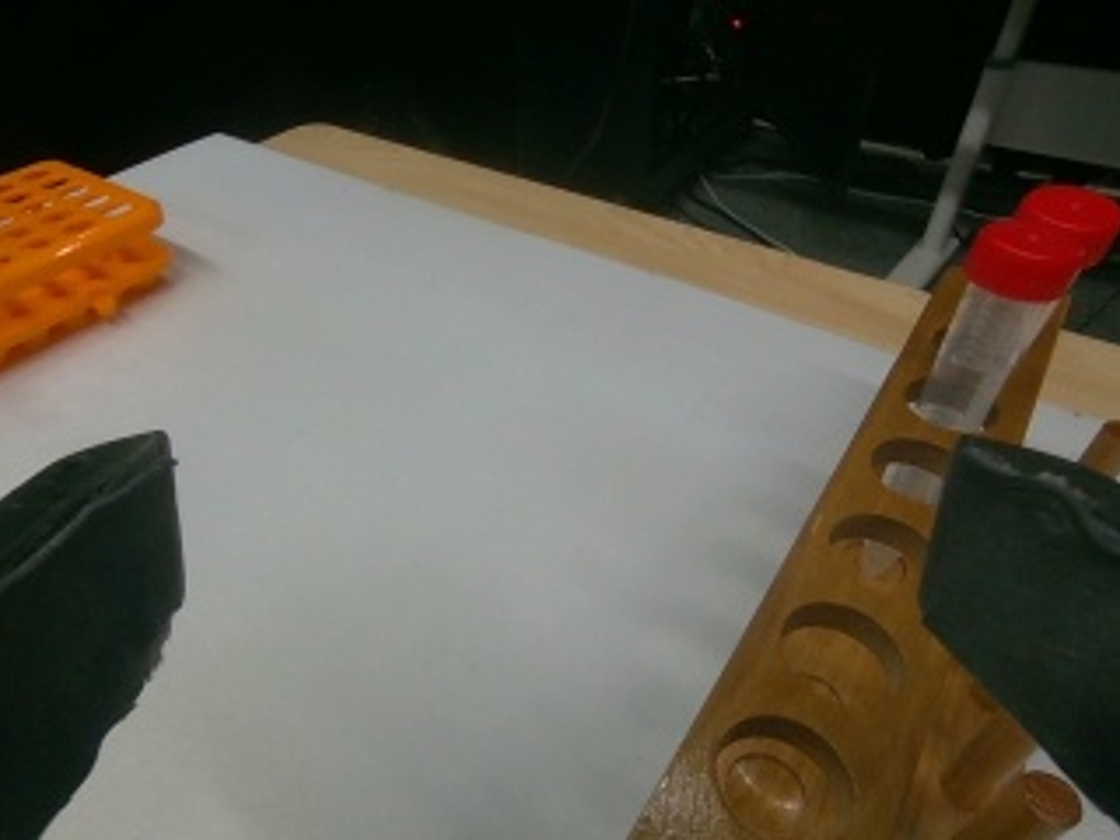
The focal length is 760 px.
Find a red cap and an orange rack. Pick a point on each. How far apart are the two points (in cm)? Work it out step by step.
Red cap: pixel (1076, 211), depth: about 18.0 cm
Orange rack: pixel (54, 253), depth: about 37.9 cm
Difference in the image plane: about 35.4 cm
Depth difference = 37.9 - 18.0 = 19.9 cm
Total distance = sqrt(difference in the image plane^2 + depth difference^2) = sqrt(35.4^2 + 19.9^2) = 40.6 cm
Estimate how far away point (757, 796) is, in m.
0.13
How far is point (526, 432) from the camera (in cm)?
32.7
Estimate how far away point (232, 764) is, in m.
0.23
